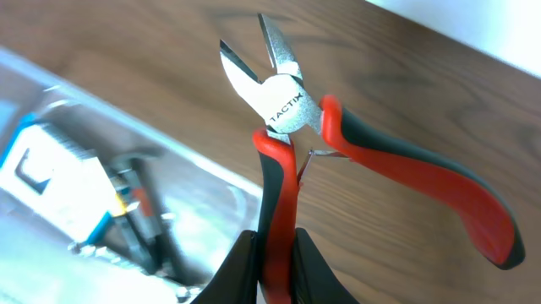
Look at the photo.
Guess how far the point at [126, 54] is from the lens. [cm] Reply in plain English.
The point at [126, 54] sits 34.0 centimeters from the camera.
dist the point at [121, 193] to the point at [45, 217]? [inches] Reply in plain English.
The actual distance between the point at [121, 193] and the point at [45, 217] is close to 4.6 inches.
